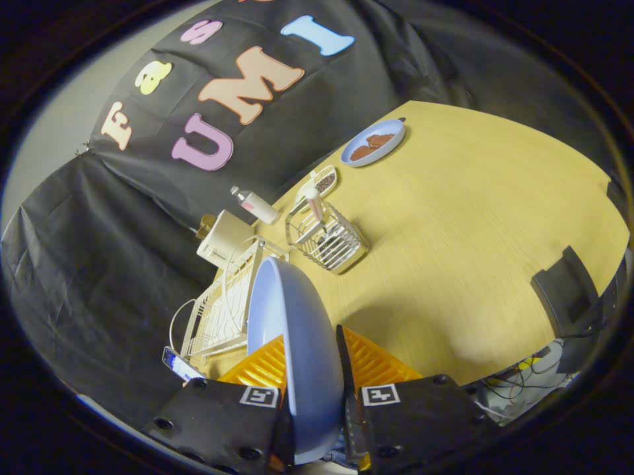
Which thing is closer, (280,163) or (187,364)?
(187,364)

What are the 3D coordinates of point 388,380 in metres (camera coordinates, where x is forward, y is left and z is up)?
(0.071, -0.031, -0.073)

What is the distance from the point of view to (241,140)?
0.81 m

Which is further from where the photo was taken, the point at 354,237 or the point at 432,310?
the point at 354,237

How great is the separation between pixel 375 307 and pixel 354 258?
0.297 feet

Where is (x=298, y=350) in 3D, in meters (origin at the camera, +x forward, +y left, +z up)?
(0.077, 0.008, -0.053)

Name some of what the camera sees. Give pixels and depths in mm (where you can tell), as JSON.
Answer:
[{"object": "wire basket", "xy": [327, 241]}, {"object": "white wire dish rack", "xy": [218, 316]}, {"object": "dark chair", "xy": [564, 297]}, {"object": "desk", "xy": [475, 237], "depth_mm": 202}, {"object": "small bottle", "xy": [255, 205], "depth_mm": 675}, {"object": "plate", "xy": [297, 349], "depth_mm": 78}]

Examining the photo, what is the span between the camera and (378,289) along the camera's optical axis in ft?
0.86

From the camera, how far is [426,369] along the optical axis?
0.495ft

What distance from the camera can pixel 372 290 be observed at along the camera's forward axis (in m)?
0.27

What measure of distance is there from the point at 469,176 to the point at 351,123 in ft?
2.12

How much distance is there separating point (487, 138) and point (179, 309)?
1265 millimetres

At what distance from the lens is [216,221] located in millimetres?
711

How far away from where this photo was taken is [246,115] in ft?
2.39

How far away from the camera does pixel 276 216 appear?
2.328 feet

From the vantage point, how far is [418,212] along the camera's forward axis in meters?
0.30

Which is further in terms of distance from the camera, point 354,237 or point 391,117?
point 391,117

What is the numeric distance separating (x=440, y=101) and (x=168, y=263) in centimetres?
145.9
